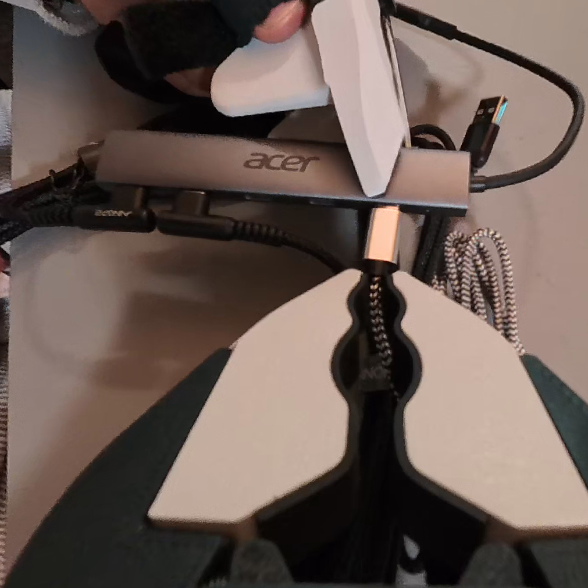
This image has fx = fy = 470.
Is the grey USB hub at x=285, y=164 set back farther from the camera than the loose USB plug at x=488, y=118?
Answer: no
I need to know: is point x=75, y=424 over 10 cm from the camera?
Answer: yes
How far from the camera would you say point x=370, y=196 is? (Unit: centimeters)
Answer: ~14.2 cm
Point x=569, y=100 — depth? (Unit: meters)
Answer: ~0.220 m
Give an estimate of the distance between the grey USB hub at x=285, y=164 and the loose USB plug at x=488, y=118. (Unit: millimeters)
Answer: ~98 mm
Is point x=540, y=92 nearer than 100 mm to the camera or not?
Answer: no
